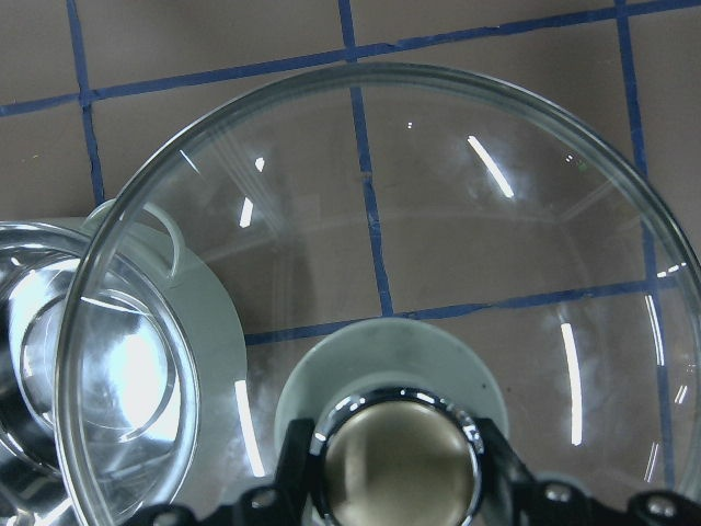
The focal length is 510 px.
Checking: how far is the surface at (38, 307) from my camera right now?
[1] 0.42 metres
[2] 0.24 metres
[1]
Checking: how far is the surface at (599, 56) from my camera right now?
[1] 0.26 metres
[2] 0.44 metres
[2]
Checking: how far is the surface at (36, 478) from my camera right now?
[1] 0.41 metres
[2] 0.77 metres
[1]
Checking: how far is the surface at (543, 66) from my camera right now?
[1] 0.44 metres
[2] 0.85 metres
[3] 0.12 metres
[4] 0.23 metres
[1]
Checking: how far is the surface at (188, 326) from my camera right now?
[1] 0.70 metres
[2] 0.18 metres
[3] 0.35 metres
[4] 0.09 metres
[3]
Checking: how far is the surface at (582, 279) from my camera right now?
[1] 0.45 metres
[2] 0.24 metres
[1]
